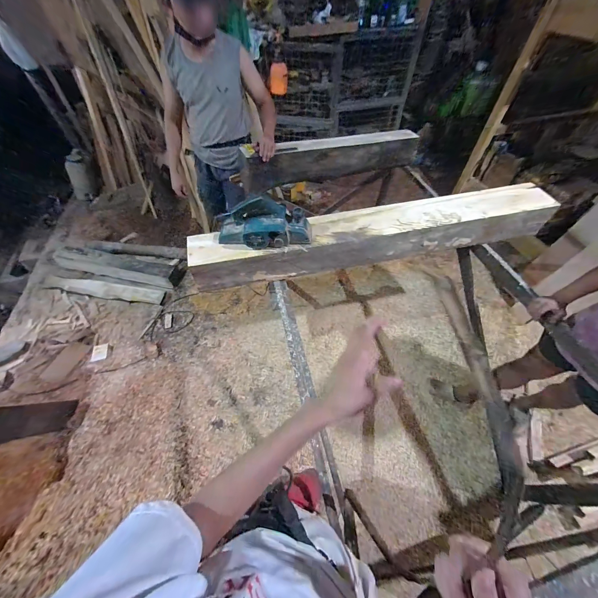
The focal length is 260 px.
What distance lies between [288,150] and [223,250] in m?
0.69

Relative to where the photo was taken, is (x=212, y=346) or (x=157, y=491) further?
(x=212, y=346)

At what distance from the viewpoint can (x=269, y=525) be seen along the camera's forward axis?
42.9cm

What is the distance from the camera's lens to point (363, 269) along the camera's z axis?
200.1 cm

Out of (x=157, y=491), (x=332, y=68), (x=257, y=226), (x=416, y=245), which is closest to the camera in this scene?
(x=257, y=226)

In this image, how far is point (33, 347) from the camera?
61.82 inches

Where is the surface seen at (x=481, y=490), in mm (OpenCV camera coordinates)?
(891, 934, 1264)

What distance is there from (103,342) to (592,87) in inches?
134.77

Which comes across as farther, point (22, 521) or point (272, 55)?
point (272, 55)

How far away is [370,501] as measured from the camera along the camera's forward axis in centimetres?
122.1

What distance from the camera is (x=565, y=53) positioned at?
1.59m

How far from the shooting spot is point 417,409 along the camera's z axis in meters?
1.41

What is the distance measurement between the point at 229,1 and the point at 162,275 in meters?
1.92

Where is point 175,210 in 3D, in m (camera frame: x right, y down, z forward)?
(-1.178, -0.848, 2.452)

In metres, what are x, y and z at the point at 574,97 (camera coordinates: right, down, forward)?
(1.728, -1.264, 1.633)

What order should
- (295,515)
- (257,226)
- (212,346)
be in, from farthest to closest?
(212,346), (257,226), (295,515)

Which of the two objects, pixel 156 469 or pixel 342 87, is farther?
pixel 342 87

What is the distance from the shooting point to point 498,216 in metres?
1.00

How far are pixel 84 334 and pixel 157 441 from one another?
0.93m

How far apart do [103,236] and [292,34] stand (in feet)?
7.13

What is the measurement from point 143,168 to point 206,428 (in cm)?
222.1

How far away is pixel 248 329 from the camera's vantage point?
177.5 centimetres

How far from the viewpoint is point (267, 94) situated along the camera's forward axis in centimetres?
133.3
